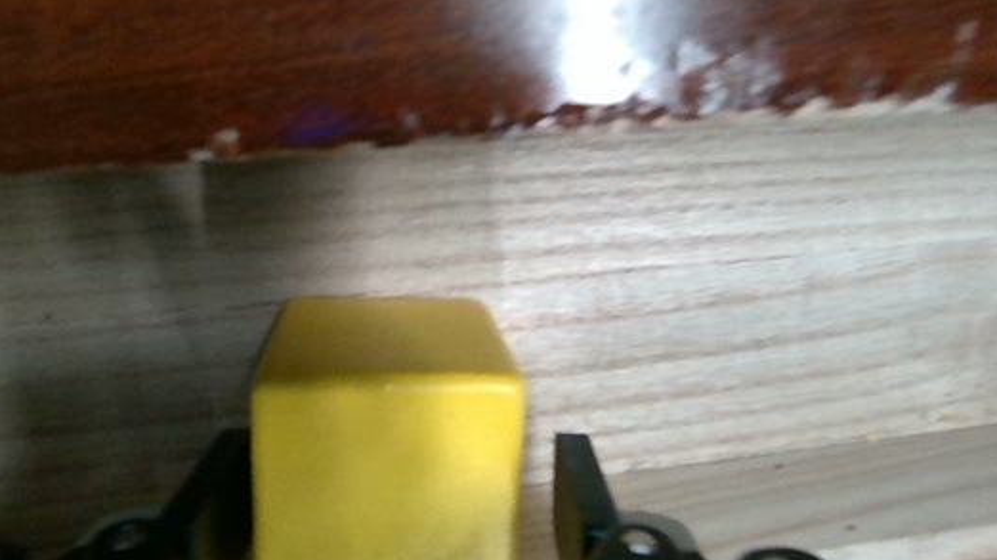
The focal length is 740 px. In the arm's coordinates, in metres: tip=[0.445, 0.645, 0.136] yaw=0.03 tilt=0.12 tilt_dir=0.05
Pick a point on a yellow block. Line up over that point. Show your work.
Yellow block: pixel (388, 402)
Spot straight below the gripper: (410, 469)
Offset right in the picture ≈ -0.005 m
Offset up in the picture ≈ 0.028 m
Picture right, in the arm's axes = (cos(yaw), sin(yaw)) = (cos(0.03), sin(0.03)) = (1.000, 0.030)
Picture up, in the arm's axes = (-sin(yaw), cos(yaw)) = (-0.030, 1.000)
Move = offset right × picture right + offset up × picture up = -0.005 × (1.000, 0.030) + 0.028 × (-0.030, 1.000) = (-0.006, 0.028) m
New position = tip + move = (0.445, 0.645) + (-0.006, 0.028) = (0.439, 0.673) m
Length of the move = √((-0.006)² + 0.028²) = 0.029 m
Lined up already (within 0.02 m)? 0.029 ≥ 0.02, so no
